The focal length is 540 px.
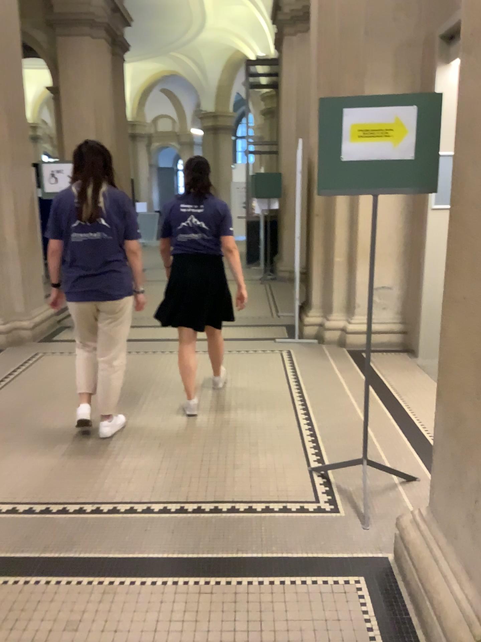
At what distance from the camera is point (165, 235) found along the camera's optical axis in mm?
3516

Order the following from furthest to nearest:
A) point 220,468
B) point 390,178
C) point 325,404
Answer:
point 325,404 → point 220,468 → point 390,178

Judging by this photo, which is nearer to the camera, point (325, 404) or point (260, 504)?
point (260, 504)

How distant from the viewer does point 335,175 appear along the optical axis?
233 centimetres

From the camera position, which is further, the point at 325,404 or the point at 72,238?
the point at 325,404

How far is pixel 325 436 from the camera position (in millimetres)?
3223

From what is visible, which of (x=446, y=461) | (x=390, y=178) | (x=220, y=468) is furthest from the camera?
(x=220, y=468)

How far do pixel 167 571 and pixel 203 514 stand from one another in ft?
1.35

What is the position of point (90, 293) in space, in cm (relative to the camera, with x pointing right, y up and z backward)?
(-84, 12, -303)

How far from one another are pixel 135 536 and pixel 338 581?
857 millimetres

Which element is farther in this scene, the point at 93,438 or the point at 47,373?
the point at 47,373

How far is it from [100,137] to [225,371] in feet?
6.85

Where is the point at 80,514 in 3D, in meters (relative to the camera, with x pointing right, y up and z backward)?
(-0.73, -0.92, -2.47)

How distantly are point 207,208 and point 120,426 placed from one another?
1489 mm

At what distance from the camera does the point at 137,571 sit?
2.07 meters

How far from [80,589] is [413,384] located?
296 centimetres

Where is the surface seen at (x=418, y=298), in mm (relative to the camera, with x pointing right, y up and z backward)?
(1620, 140, -4879)

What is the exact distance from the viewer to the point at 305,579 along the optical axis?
203 cm

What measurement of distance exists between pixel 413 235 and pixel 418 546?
3379mm

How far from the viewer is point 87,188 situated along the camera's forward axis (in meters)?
2.96

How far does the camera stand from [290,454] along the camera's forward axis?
9.88 ft

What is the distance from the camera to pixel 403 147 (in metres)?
2.26

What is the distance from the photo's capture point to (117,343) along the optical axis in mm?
3342
